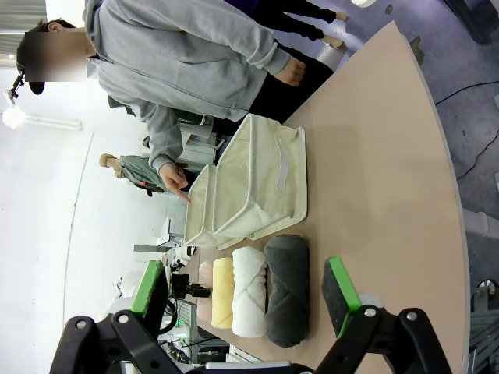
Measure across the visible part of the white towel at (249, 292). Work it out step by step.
Real span ≈ 7.5 cm
Edge pixels: (234, 292), (266, 292)
Span in pixels = 266 - 234 = 32 px
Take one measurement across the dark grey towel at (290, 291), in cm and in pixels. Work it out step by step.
Real span ≈ 6.7 cm
Edge pixels: (273, 291), (309, 291)
Span in pixels = 309 - 273 = 36 px
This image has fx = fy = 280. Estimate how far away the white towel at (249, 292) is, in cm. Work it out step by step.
Depth = focal length · real span / span in pixels = 280 · 7.5 / 32 = 65.6 cm
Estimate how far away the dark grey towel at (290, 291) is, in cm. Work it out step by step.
Depth = focal length · real span / span in pixels = 280 · 6.7 / 36 = 52.1 cm
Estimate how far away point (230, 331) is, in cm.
82.5
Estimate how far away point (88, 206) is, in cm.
505.9
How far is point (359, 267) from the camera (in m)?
0.404
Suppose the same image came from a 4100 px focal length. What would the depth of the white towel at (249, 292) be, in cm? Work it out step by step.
Depth = focal length · real span / span in pixels = 4100 · 7.5 / 32 = 960.9 cm
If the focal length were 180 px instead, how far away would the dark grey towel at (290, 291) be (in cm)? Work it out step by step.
Depth = focal length · real span / span in pixels = 180 · 6.7 / 36 = 33.5 cm
